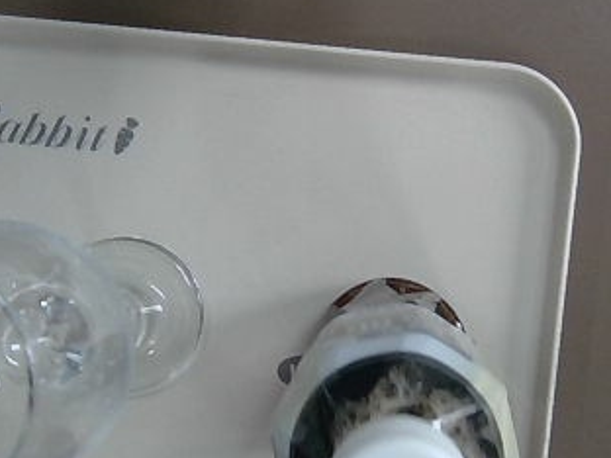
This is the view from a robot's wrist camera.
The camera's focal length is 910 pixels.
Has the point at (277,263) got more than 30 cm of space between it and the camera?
Yes.
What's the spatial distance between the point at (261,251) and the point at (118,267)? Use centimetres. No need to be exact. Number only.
6
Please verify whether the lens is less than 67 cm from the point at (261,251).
Yes.
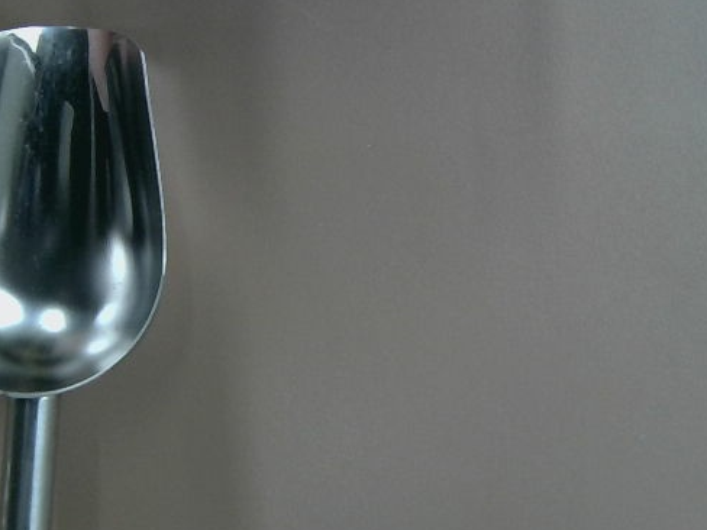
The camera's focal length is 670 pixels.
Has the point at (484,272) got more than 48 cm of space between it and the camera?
No.
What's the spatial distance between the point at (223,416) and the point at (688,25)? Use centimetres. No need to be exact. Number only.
27
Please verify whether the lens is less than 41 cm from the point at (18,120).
Yes.
